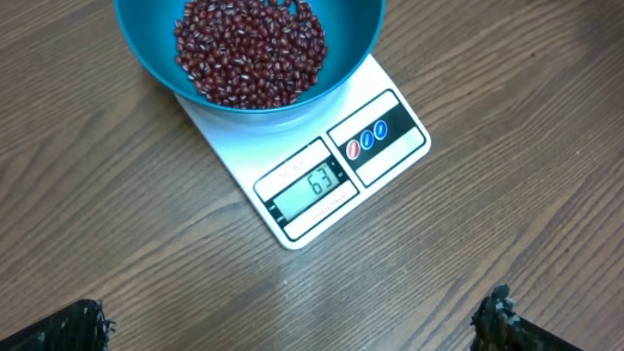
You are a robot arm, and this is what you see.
> What's the straight distance from the buttons at (367, 140) over to pixel (82, 158)? Use a full sentence.
distance from the buttons at (367, 140) to pixel (82, 158) is roughly 0.230 m
> What's the camera's distance to the buttons at (367, 140)? Use a full sentence.
The range from the camera to the buttons at (367, 140) is 0.317 m.
> How far away does pixel (591, 314) sit from the point where this was shot? Use a full sentence.
From where the picture was taken, pixel (591, 314) is about 0.332 m away.
> From the camera's point of view, is pixel (507, 18) or the display at (309, 185) farther away? Use a full sentence.
For the display at (309, 185) versus pixel (507, 18), the deeper object is pixel (507, 18).
